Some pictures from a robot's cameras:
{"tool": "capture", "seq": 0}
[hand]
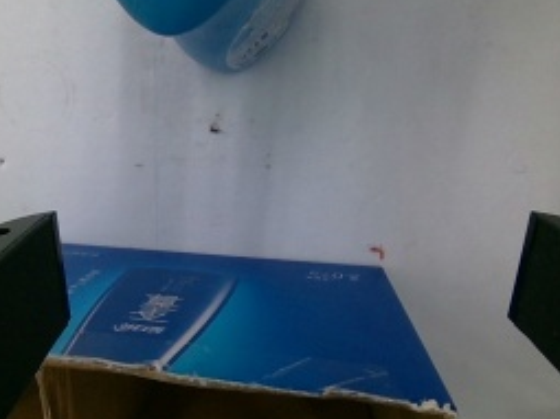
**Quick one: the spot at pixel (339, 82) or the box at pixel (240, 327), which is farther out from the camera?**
spot at pixel (339, 82)

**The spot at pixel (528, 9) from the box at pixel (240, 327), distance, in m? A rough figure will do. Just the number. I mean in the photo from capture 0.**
0.25

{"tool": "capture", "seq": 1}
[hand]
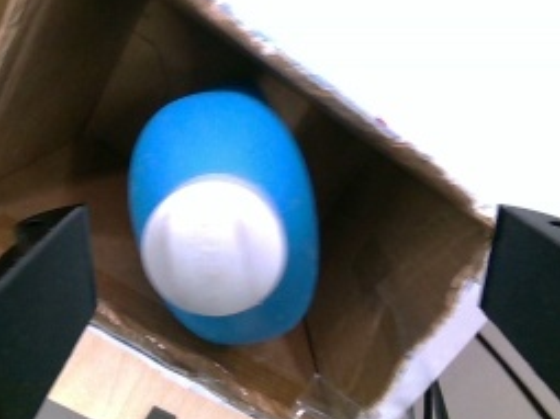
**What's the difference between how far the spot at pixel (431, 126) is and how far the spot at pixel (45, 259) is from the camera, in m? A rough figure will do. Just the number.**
0.22

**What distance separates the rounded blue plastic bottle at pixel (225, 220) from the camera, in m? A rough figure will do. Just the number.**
0.11

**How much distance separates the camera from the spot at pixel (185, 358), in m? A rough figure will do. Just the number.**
0.15

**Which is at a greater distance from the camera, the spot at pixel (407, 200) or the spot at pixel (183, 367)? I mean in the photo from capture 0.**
spot at pixel (407, 200)

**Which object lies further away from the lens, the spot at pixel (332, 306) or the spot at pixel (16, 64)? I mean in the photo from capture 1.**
spot at pixel (332, 306)

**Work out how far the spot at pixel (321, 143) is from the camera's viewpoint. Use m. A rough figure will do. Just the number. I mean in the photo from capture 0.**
0.31

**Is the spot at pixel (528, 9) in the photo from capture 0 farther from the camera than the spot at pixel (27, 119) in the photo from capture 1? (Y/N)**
Y

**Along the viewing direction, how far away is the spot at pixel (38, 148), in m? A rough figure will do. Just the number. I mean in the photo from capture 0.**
0.32

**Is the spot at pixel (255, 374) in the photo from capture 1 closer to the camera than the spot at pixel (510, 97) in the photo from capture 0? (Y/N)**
Y

